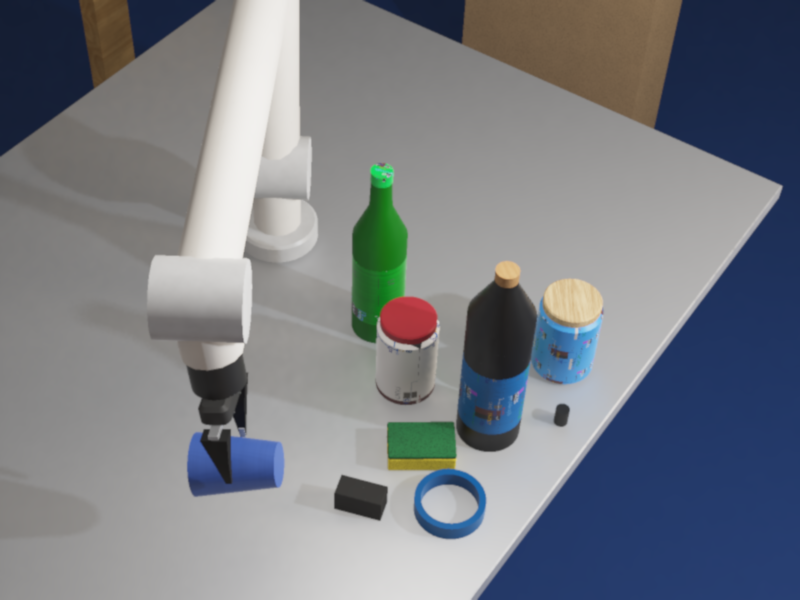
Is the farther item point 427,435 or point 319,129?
point 319,129

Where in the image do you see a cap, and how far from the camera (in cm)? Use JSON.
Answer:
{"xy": [561, 415], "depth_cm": 186.9}

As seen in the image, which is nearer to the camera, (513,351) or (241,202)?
(241,202)

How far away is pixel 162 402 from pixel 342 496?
30.9 centimetres

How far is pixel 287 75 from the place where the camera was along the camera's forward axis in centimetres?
190.8

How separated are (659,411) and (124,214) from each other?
1338 mm

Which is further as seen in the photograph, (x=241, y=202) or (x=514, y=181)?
(x=514, y=181)

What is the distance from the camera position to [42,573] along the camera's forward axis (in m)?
1.71

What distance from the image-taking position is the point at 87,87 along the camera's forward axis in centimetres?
363.7

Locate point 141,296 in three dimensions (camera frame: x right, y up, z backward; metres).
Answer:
(-0.383, 0.005, -2.027)

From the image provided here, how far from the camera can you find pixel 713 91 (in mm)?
3708

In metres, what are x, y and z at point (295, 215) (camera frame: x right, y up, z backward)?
(-0.157, 0.127, -2.061)

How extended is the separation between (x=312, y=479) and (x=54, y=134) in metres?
0.82

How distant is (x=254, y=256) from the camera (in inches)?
81.93

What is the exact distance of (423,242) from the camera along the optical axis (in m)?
2.12

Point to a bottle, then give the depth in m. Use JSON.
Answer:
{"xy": [377, 255], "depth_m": 1.846}

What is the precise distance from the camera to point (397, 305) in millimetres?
1837

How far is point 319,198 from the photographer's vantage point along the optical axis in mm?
2181

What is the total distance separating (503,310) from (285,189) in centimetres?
46.3
